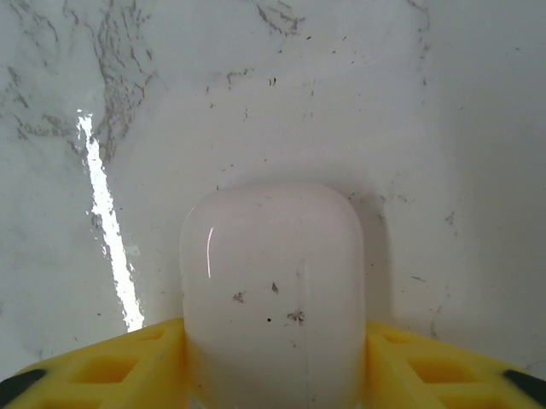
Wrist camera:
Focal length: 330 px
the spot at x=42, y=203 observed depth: 9.6 cm
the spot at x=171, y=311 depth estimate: 9.5 cm
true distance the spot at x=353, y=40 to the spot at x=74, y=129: 8.2 cm
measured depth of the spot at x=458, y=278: 9.1 cm
